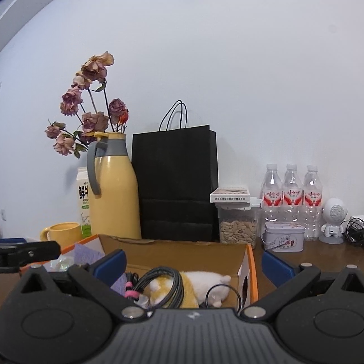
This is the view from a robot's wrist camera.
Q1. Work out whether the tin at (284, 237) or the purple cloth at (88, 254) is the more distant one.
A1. The tin.

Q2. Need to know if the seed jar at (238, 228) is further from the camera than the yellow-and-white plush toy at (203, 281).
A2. Yep.

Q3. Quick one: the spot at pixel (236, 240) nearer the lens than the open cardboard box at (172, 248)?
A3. Nope.

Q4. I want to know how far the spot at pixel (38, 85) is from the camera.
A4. Approx. 93.5 cm.

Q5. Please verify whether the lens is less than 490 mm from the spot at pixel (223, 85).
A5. Nope.

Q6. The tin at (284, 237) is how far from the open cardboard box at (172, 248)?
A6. Approx. 28.2 cm.

